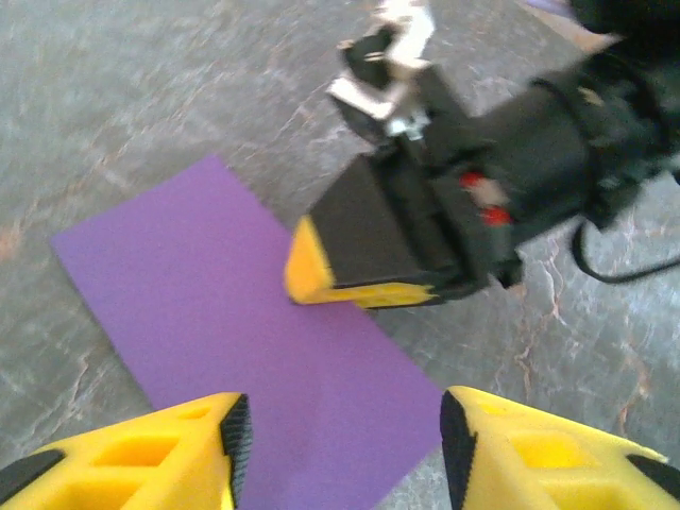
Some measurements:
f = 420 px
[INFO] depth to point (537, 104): 156 mm.
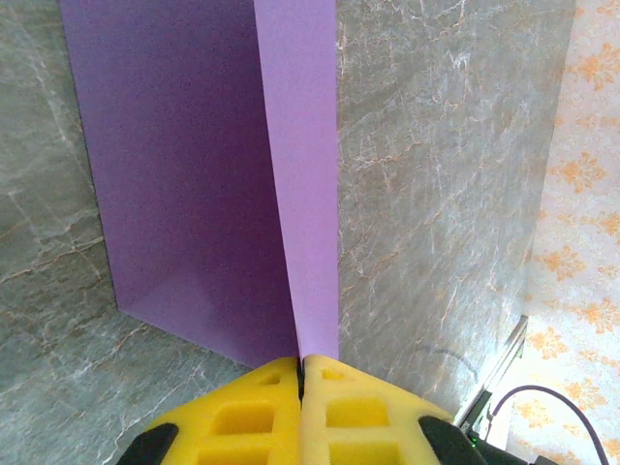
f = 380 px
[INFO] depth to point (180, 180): 80 mm.
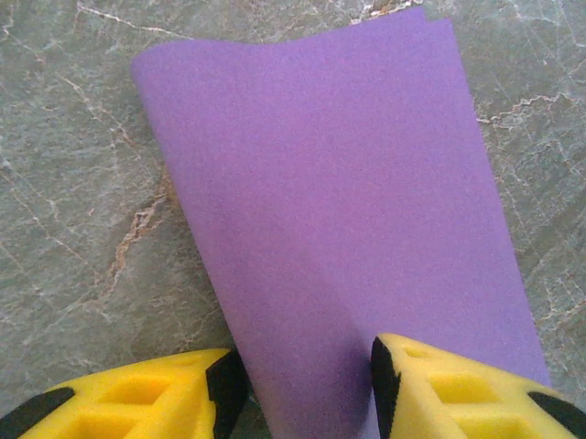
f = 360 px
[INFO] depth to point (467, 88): 109 mm.
